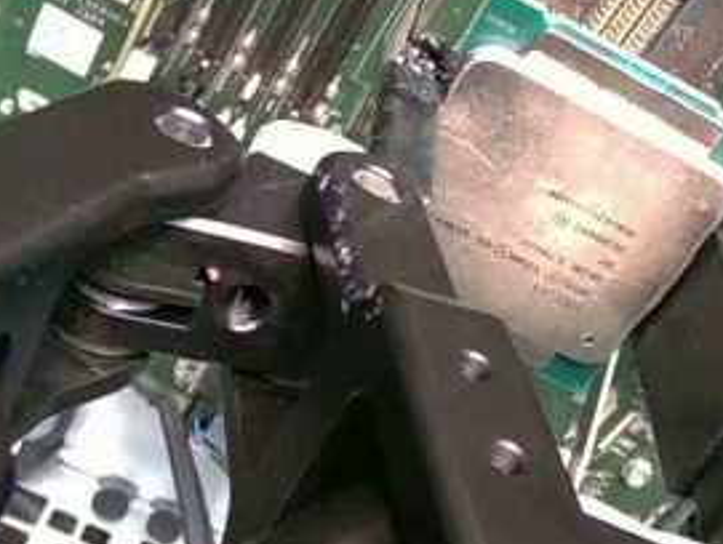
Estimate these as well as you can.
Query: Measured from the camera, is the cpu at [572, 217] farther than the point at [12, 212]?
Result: yes
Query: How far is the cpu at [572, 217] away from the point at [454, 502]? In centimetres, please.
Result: about 7.1 centimetres
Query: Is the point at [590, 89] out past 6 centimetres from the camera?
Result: yes
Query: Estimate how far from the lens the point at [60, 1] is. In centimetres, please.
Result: about 22.2 centimetres
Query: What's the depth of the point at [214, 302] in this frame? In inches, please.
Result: about 4.4 inches
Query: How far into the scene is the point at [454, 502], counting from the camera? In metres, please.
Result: about 0.074 metres
